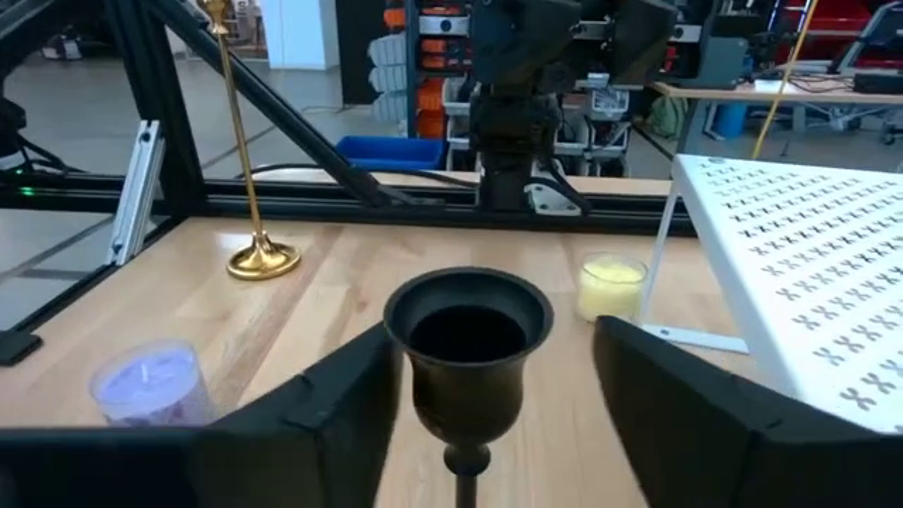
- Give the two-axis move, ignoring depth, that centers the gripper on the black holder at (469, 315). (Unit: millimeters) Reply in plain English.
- The lateral and vertical move bringing the gripper in line with the black holder at (469, 315) is 7 millimeters to the left and 9 millimeters up.
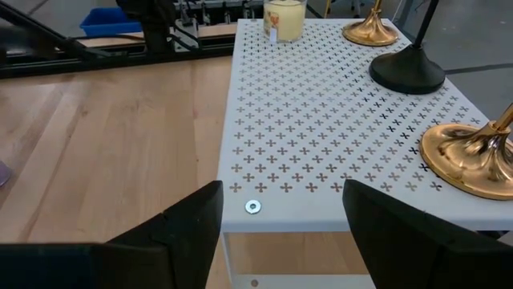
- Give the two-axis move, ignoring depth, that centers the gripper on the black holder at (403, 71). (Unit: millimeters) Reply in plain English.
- The lateral and vertical move bringing the gripper in line with the black holder at (403, 71) is 124 millimeters to the right and 37 millimeters up.
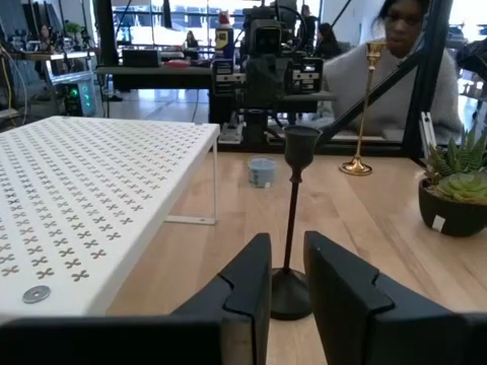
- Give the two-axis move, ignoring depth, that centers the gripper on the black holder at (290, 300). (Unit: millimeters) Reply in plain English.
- The lateral and vertical move bringing the gripper in line with the black holder is 23 millimeters to the right and 149 millimeters down.
